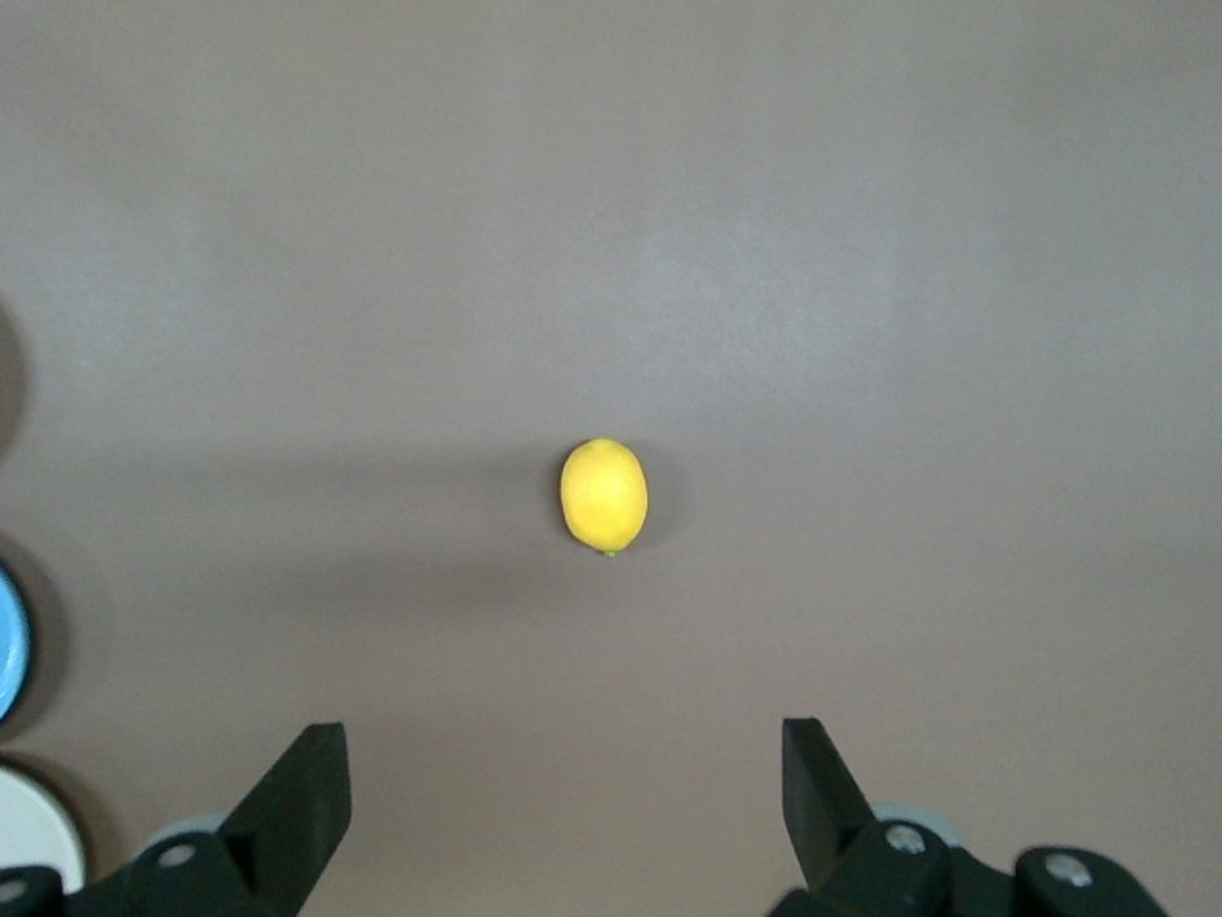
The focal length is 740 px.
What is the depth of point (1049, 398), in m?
0.58
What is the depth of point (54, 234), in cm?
56.4
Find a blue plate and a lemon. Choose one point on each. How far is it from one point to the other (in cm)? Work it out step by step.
Blue plate: pixel (14, 625), depth ≈ 57.8 cm
Lemon: pixel (604, 497), depth ≈ 51.6 cm
Gap in the image plane ≈ 47.9 cm
Depth gap = 57.8 - 51.6 = 6.2 cm
Distance = sqrt(gap in the image plane^2 + depth gap^2) = sqrt(47.9^2 + 6.2^2) = 48.3 cm
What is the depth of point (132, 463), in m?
0.59
